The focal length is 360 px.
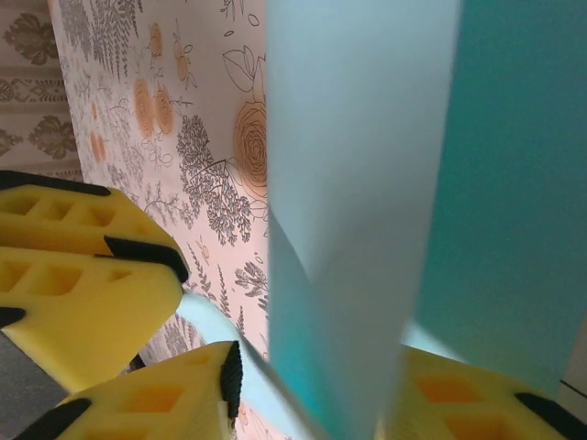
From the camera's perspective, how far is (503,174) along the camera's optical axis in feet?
0.24

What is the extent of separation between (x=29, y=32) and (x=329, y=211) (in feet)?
2.07

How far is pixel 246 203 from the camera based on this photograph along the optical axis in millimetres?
163

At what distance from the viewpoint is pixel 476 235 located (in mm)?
82

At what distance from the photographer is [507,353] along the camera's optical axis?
82mm

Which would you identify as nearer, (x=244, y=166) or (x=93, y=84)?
(x=244, y=166)

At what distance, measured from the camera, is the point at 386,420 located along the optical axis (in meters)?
0.07

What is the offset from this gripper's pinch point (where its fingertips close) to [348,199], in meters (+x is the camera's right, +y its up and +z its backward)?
(0.015, 0.042, -0.016)

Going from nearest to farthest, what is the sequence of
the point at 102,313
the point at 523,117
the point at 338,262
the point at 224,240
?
1. the point at 523,117
2. the point at 102,313
3. the point at 338,262
4. the point at 224,240

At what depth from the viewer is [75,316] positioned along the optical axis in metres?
0.09

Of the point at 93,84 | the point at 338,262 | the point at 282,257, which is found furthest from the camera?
the point at 93,84

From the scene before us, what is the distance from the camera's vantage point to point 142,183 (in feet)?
0.96

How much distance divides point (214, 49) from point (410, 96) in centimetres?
10.5

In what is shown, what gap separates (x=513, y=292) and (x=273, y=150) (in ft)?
0.30

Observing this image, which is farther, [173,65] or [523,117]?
[173,65]

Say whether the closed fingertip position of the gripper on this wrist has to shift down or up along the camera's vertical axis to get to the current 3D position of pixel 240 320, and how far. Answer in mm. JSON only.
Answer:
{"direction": "down", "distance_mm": 19}

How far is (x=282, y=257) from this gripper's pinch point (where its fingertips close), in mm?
59

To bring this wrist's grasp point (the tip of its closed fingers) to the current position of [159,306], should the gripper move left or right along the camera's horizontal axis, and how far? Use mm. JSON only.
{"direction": "left", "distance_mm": 41}

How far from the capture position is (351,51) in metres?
0.10

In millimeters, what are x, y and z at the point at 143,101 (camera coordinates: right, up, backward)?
(-106, 82, -246)

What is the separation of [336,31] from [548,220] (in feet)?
0.24

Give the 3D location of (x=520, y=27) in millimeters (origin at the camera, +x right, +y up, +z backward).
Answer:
(42, 36, -66)

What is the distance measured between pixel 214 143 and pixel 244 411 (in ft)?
0.53

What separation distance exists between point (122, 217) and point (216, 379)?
0.222 feet

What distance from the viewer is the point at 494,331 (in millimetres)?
83

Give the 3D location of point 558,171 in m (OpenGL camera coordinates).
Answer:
(0.049, 0.009, -0.067)

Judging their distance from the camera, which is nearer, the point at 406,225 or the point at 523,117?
the point at 523,117
